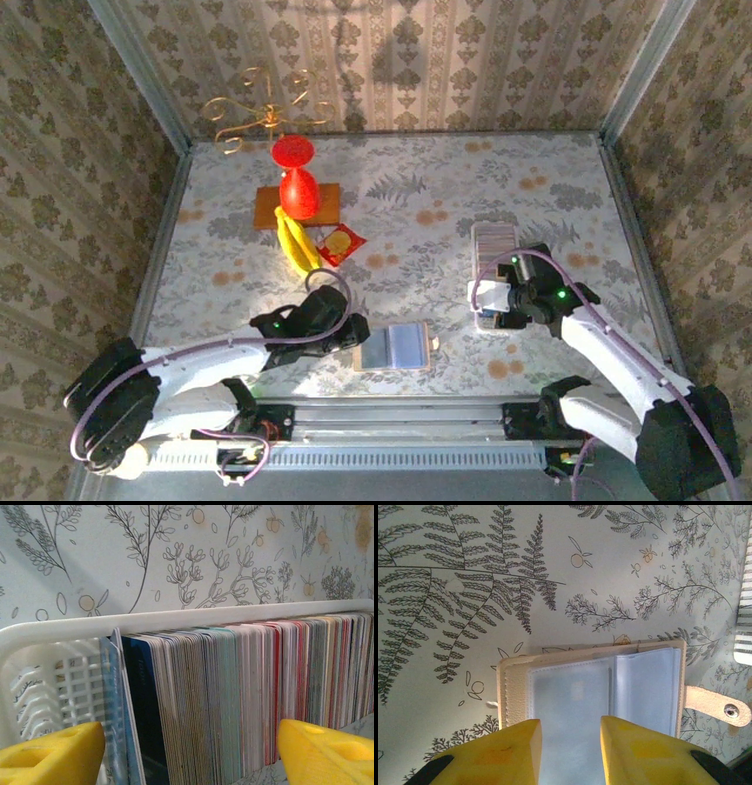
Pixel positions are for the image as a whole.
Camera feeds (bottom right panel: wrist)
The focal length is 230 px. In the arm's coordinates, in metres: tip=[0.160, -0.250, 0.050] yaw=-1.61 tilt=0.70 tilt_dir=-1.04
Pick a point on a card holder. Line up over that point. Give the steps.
Card holder: at (599, 692)
Where the gripper would land: (538, 708)
Gap right in the picture ≈ 0.041 m
Gap up in the picture ≈ 0.001 m
Picture right, in the arm's axes = (cos(yaw), sin(yaw)) = (cos(-1.61), sin(-1.61)) = (-0.039, -0.999)
Picture up, in the arm's axes = (-sin(yaw), cos(yaw)) = (0.999, -0.039)
Move = gap right * picture right + gap up * picture up = 0.041 * (-0.039, -0.999) + 0.001 * (0.999, -0.039) = (-0.001, -0.041) m
Target = tip + move = (0.160, -0.250) + (-0.001, -0.041) = (0.159, -0.291) m
Length of the move = sqrt((-0.001)^2 + (-0.041)^2) = 0.041 m
Already lined up (within 0.02 m)? 0.041 >= 0.02, so no
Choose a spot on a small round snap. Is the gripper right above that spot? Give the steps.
Small round snap: at (730, 709)
Where the gripper would land: (538, 708)
Gap right in the picture ≈ 0.155 m
Gap up in the picture ≈ -0.028 m
Picture right, in the arm's axes = (cos(yaw), sin(yaw)) = (cos(-1.61), sin(-1.61)) = (-0.039, -0.999)
Picture up, in the arm's axes = (-sin(yaw), cos(yaw)) = (0.999, -0.039)
Move = gap right * picture right + gap up * picture up = 0.155 * (-0.039, -0.999) + (-0.028) * (0.999, -0.039) = (-0.034, -0.154) m
Target = tip + move = (0.160, -0.250) + (-0.034, -0.154) = (0.126, -0.404) m
Length of the move = sqrt((-0.034)^2 + (-0.154)^2) = 0.158 m
Lined up (within 0.02 m)? 0.158 >= 0.02, so no
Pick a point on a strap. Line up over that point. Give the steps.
Strap: at (714, 705)
Where the gripper would land: (538, 708)
Gap right in the picture ≈ 0.153 m
Gap up in the picture ≈ -0.027 m
Picture right, in the arm's axes = (cos(yaw), sin(yaw)) = (cos(-1.61), sin(-1.61)) = (-0.039, -0.999)
Picture up, in the arm's axes = (-sin(yaw), cos(yaw)) = (0.999, -0.039)
Move = gap right * picture right + gap up * picture up = 0.153 * (-0.039, -0.999) + (-0.027) * (0.999, -0.039) = (-0.033, -0.152) m
Target = tip + move = (0.160, -0.250) + (-0.033, -0.152) = (0.127, -0.402) m
Length of the move = sqrt((-0.033)^2 + (-0.152)^2) = 0.156 m
Already lined up (within 0.02 m)? 0.156 >= 0.02, so no
